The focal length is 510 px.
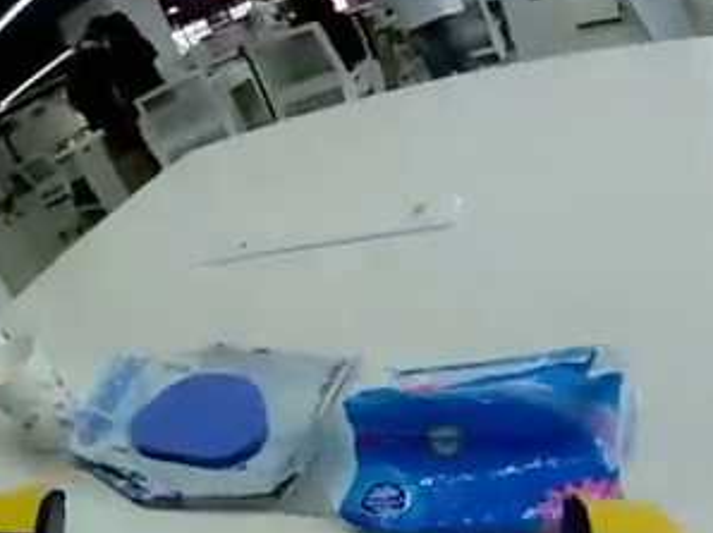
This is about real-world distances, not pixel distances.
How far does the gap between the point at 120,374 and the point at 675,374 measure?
0.385 metres

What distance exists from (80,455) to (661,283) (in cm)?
41.7

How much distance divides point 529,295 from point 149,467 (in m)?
0.276

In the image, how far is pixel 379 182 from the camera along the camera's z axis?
1.919 feet

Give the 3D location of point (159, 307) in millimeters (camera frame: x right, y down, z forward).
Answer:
(-207, 43, 504)

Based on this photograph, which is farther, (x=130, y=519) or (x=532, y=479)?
(x=130, y=519)

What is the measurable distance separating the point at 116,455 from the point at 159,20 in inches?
230.83

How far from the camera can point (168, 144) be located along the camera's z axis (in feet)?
9.069

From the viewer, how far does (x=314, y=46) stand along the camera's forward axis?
7.737 ft

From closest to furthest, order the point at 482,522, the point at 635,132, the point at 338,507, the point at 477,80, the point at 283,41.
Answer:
the point at 482,522 < the point at 338,507 < the point at 635,132 < the point at 477,80 < the point at 283,41

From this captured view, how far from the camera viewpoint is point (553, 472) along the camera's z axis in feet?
0.665

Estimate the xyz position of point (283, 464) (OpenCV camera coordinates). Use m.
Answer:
(-0.038, 0.107, 0.256)

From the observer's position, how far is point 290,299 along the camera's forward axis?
1.394ft

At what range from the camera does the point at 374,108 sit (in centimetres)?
91.2

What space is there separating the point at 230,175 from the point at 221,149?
26.6 centimetres

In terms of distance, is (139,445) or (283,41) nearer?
(139,445)

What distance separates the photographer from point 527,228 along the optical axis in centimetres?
39.5

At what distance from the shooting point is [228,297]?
46.7 cm

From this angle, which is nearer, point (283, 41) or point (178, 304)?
point (178, 304)

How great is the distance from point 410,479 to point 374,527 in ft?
0.096

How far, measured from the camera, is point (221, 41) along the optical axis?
10.863 ft

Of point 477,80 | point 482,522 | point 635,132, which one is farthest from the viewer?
point 477,80

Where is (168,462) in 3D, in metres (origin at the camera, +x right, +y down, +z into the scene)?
(-0.119, 0.126, 0.292)
